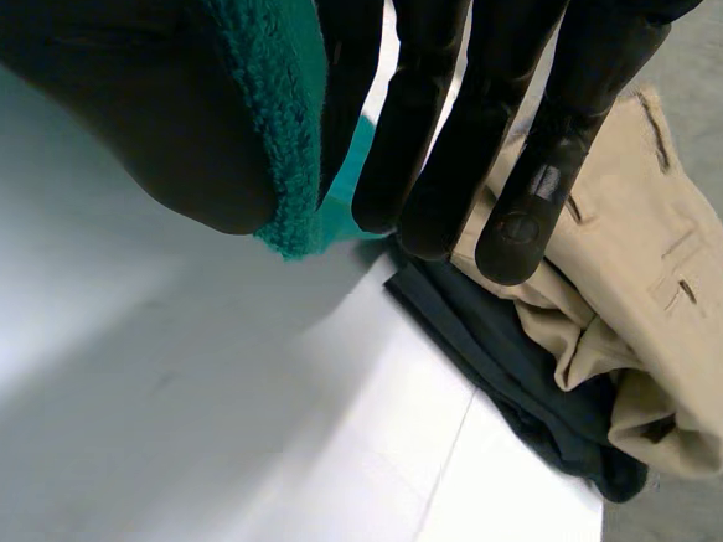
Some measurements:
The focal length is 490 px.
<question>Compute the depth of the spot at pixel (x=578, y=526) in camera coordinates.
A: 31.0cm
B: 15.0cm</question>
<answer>A: 31.0cm</answer>
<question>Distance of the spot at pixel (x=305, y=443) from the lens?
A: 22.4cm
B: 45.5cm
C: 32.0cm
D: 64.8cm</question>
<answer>A: 22.4cm</answer>
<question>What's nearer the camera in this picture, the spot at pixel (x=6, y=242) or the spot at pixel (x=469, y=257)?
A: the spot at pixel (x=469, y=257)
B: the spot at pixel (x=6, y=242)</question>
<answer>B: the spot at pixel (x=6, y=242)</answer>
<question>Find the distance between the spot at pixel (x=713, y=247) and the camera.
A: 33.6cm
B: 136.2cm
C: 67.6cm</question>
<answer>A: 33.6cm</answer>
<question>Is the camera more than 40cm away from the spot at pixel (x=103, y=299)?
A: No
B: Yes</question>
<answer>A: No</answer>
